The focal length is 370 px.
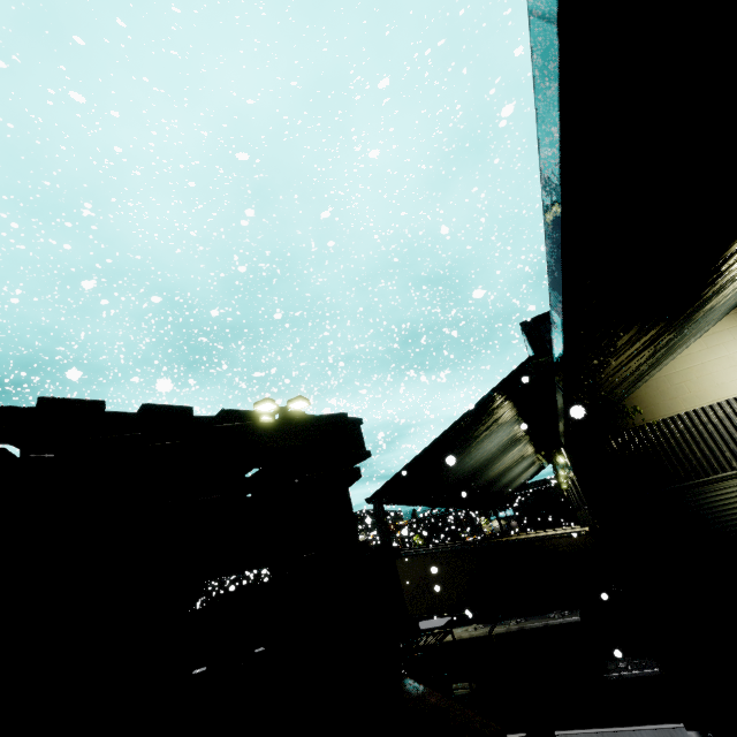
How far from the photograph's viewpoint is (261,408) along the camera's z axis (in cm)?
1415

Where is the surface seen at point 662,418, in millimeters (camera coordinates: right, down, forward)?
(7267, 1237, 9102)

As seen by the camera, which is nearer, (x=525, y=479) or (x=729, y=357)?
(x=729, y=357)

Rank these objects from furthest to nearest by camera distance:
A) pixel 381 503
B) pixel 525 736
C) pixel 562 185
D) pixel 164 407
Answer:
pixel 381 503 → pixel 525 736 → pixel 562 185 → pixel 164 407

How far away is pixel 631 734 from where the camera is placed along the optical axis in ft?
22.0

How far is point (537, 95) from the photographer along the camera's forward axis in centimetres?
174

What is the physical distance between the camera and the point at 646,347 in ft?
20.6

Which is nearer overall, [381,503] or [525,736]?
[525,736]

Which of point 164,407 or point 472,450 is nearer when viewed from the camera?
point 164,407

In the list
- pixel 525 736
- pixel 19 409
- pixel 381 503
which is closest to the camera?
pixel 19 409

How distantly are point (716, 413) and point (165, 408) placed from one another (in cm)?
1159

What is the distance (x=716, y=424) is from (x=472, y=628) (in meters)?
7.48

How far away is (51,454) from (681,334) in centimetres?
957

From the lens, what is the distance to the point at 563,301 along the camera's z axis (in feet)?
10.4

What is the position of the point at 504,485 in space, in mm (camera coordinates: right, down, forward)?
(9217, 7895, 24891)

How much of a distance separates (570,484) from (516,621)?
38.1ft

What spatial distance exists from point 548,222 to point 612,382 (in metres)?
5.58

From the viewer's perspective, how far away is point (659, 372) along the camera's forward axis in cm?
945

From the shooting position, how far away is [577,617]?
25.8 feet

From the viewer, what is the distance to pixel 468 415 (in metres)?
11.1

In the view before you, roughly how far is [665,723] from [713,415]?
6357mm

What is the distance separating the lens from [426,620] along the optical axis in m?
21.7

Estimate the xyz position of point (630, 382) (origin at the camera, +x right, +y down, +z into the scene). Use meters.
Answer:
(5.73, 0.31, 8.05)
